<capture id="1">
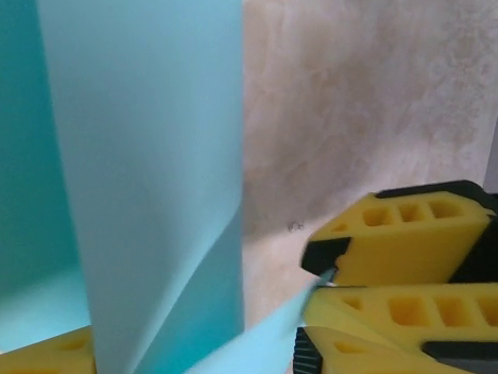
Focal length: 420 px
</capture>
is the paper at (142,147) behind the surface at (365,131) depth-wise no
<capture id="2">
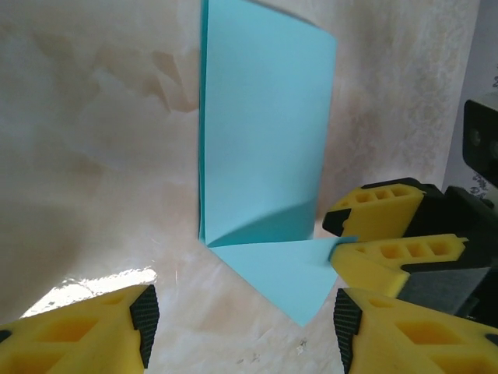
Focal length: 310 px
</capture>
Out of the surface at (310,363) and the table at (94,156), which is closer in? the table at (94,156)
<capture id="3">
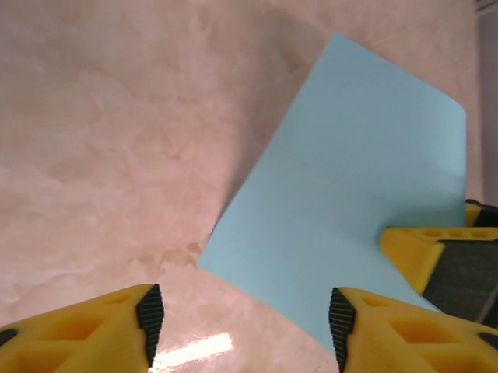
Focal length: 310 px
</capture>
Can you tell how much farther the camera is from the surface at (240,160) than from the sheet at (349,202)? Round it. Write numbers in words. five centimetres
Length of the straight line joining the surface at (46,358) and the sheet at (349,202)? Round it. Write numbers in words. nineteen centimetres
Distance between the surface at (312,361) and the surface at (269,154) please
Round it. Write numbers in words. twenty-two centimetres
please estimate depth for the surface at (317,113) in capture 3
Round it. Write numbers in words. twenty-one centimetres
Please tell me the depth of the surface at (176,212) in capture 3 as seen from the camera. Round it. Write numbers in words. twenty-three centimetres
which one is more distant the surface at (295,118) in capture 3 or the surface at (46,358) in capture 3 the surface at (295,118) in capture 3
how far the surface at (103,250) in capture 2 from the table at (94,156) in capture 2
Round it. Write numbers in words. three centimetres
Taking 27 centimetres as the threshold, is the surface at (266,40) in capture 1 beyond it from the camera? no
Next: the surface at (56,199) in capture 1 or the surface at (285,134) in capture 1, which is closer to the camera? the surface at (56,199) in capture 1
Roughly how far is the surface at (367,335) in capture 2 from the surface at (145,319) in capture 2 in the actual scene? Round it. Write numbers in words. six centimetres
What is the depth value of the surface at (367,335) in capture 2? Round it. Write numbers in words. seven centimetres
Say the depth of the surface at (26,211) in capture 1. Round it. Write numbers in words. ten centimetres
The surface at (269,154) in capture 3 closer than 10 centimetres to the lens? no
